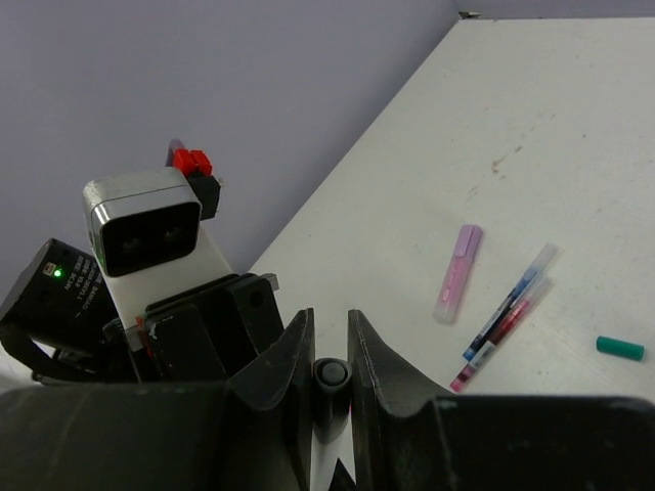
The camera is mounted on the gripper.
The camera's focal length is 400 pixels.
<question>What's the depth to the point at 140,315?
[A] 356 millimeters [B] 93 millimeters [C] 47 millimeters [D] 182 millimeters</question>
<answer>[D] 182 millimeters</answer>
<question>Say how far the point at 169,77 is from the point at 153,440.
[A] 1012 millimeters [B] 667 millimeters</question>
<answer>[B] 667 millimeters</answer>
<question>Which is closer: the point at 469,205, the point at 169,77?
[A] the point at 169,77 [B] the point at 469,205</question>
<answer>[B] the point at 469,205</answer>
